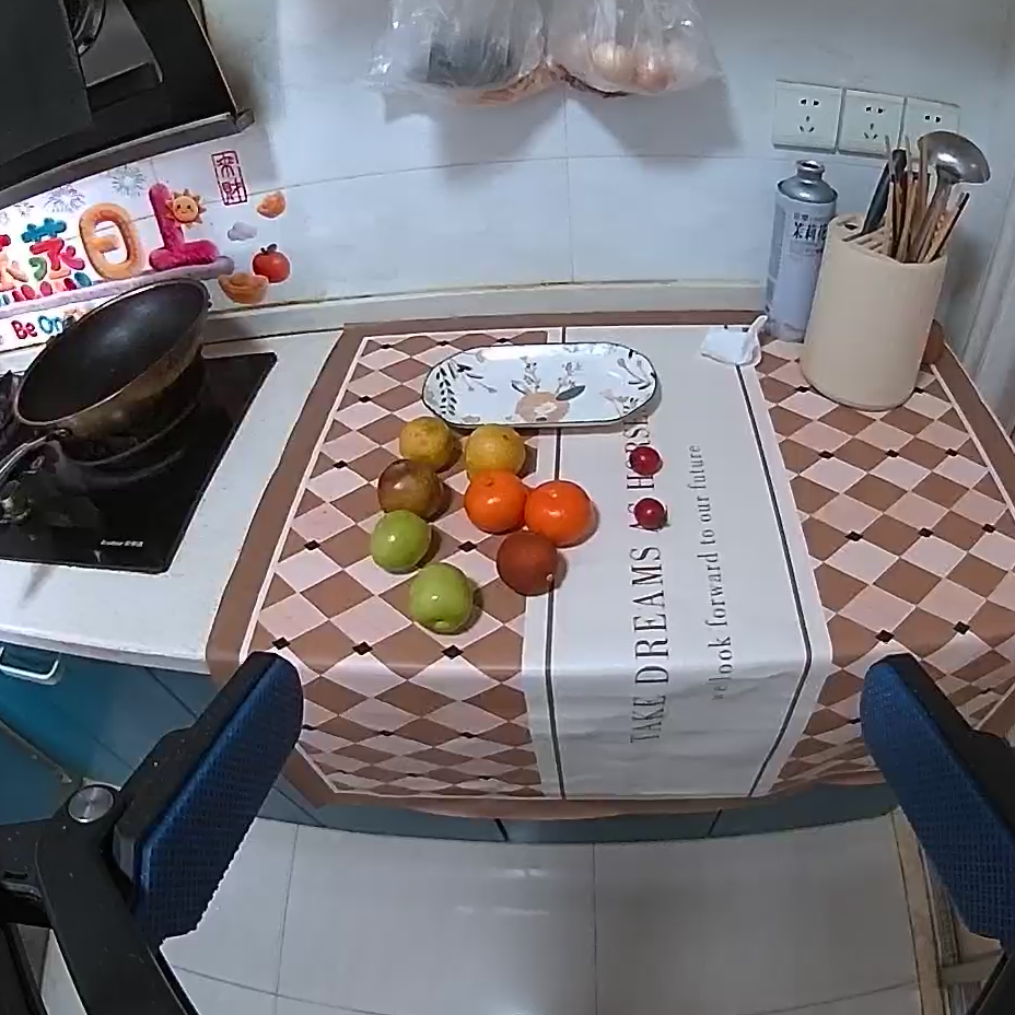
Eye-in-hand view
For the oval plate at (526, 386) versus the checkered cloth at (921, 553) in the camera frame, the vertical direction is up.
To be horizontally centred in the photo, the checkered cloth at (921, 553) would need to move left.
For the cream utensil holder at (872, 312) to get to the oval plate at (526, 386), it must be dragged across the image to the left.
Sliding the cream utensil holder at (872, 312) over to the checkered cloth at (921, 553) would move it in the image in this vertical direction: down.
